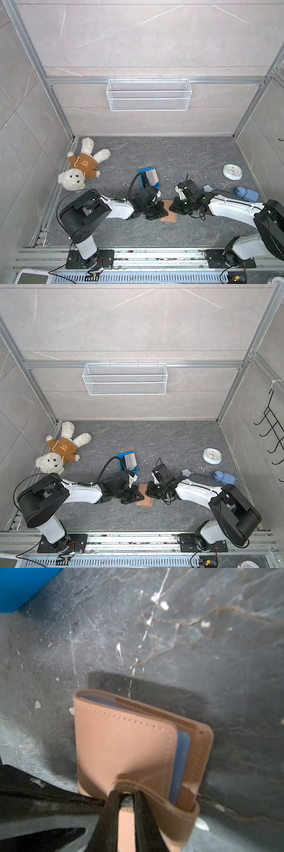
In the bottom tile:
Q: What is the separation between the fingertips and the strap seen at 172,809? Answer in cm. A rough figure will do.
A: Around 3 cm.
